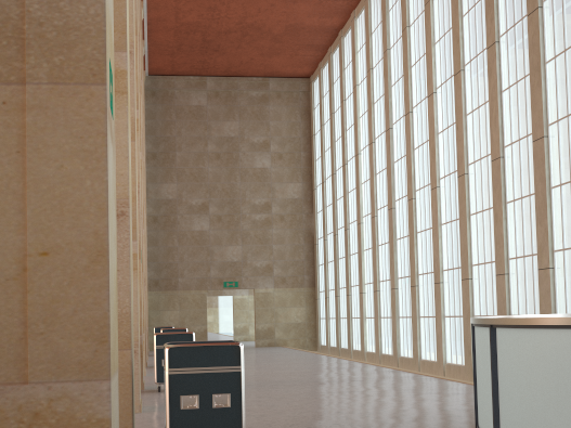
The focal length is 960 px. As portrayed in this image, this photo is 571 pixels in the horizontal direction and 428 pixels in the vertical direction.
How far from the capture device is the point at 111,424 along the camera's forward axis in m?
6.60

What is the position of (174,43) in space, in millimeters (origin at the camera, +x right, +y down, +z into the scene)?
(-6172, -9522, 54615)

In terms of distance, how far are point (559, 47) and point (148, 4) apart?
27.6 metres

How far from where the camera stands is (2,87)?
6.79 m

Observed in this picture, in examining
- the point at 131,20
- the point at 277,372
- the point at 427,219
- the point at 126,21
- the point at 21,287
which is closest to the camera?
the point at 21,287

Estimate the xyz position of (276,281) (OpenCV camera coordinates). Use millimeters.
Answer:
(-538, 4298, 61159)

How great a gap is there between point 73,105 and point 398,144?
34.9m

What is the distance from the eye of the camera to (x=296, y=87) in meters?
62.5

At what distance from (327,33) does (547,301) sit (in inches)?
1215

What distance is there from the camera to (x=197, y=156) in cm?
6136

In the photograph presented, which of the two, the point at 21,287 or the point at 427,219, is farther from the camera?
the point at 427,219

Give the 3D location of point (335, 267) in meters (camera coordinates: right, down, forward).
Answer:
(2.86, 3.04, 54.65)

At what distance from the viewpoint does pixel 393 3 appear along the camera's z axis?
41612 mm

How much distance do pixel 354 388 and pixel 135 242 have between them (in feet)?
24.6

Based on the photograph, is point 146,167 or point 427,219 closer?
point 427,219

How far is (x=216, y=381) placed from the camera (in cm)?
1280

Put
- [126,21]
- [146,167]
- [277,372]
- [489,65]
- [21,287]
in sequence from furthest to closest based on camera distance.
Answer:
[146,167] → [277,372] → [489,65] → [126,21] → [21,287]

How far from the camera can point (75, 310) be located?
666 cm

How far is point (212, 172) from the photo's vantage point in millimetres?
61368

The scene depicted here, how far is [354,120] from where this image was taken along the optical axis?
49.0 m

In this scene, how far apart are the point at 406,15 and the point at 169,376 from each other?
2891cm

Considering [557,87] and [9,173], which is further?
[557,87]

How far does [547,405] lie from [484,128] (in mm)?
20986
